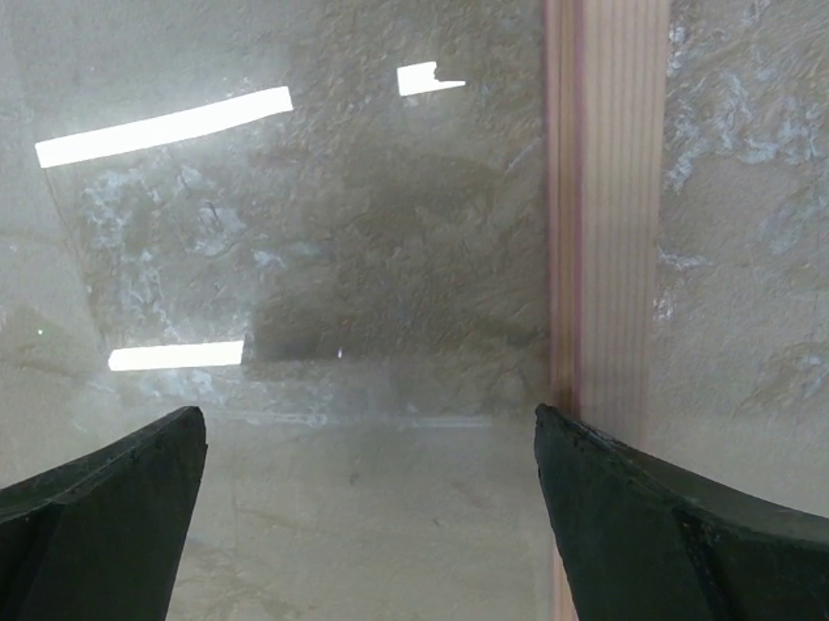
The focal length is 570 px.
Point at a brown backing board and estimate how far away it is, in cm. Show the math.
Pixel: (607, 33)
Endpoints: (549, 222), (656, 222)
Size in the image = 656 - 549 = 107 px
Actual size: about 2.4 cm
Distance from the camera = focal length * actual size / size in the image = 570 * 2.4 / 107 = 12.8 cm
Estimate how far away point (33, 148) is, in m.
0.15
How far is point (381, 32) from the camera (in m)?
0.13
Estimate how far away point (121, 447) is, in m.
0.11
